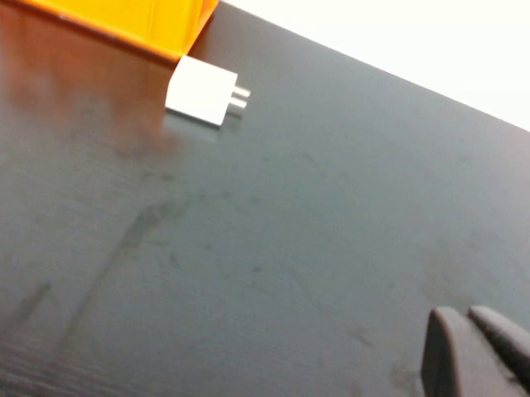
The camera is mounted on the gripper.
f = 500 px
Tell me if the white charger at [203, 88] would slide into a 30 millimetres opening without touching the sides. nope
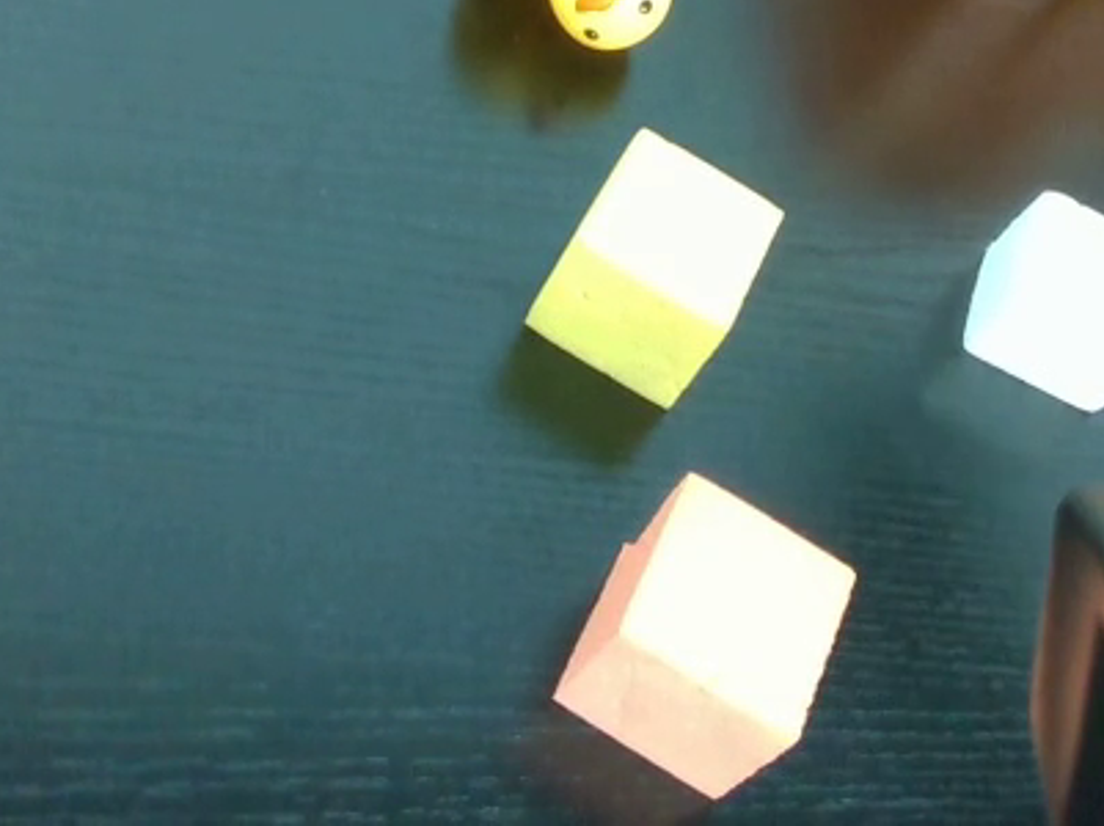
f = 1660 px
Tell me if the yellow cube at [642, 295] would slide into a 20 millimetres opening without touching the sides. nope
